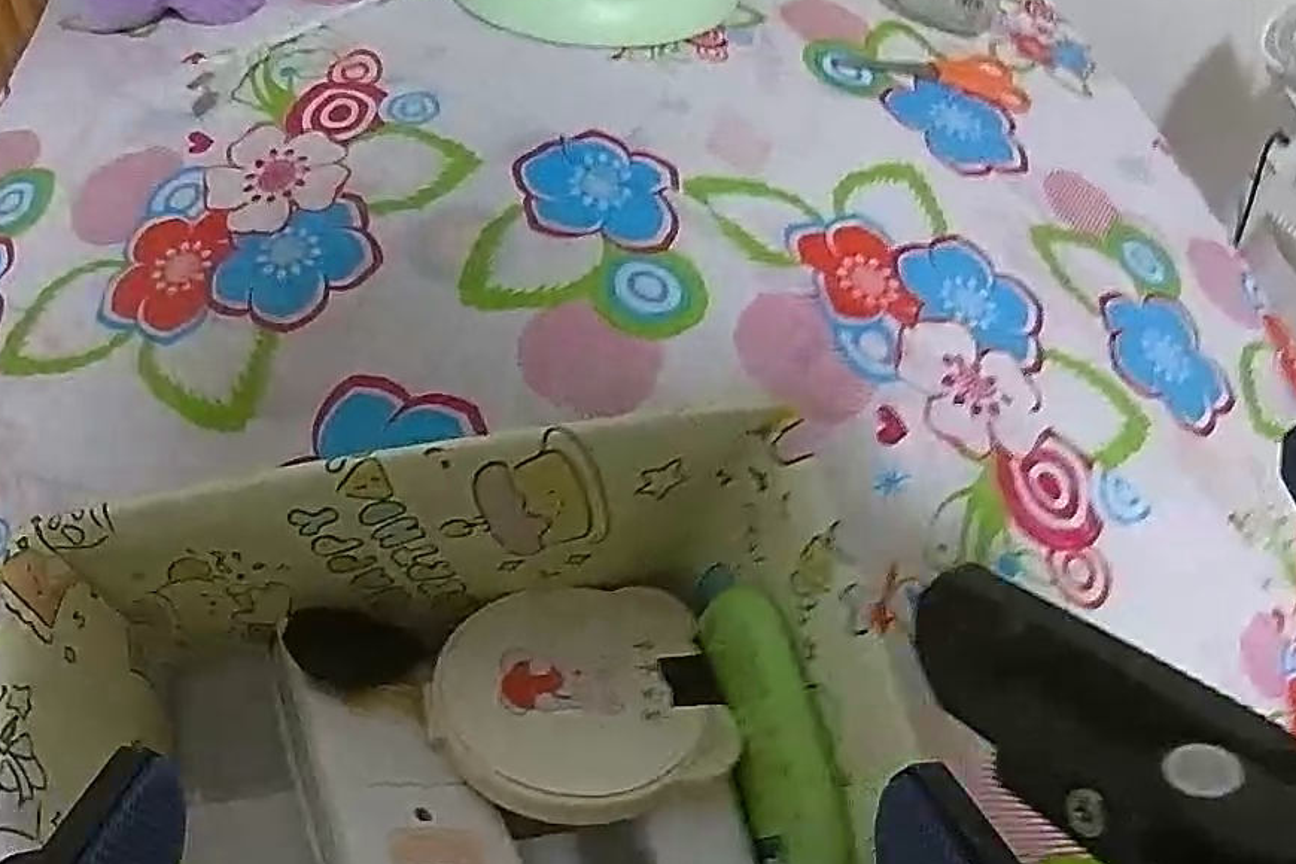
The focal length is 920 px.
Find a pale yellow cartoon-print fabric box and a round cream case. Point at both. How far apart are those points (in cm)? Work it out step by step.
Pale yellow cartoon-print fabric box: at (367, 517), depth: about 21.5 cm
Round cream case: at (583, 703), depth: about 23.1 cm
Offset in the image plane: about 7.1 cm
Depth offset = 23.1 - 21.5 = 1.6 cm
Straight-line distance = sqrt(offset in the image plane^2 + depth offset^2) = sqrt(7.1^2 + 1.6^2) = 7.3 cm
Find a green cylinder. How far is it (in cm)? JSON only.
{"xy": [791, 778], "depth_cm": 19.9}
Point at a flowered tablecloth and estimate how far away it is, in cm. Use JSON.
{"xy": [665, 301], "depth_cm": 35.8}
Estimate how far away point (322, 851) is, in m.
0.198
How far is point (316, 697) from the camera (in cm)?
22.3
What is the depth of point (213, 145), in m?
0.404
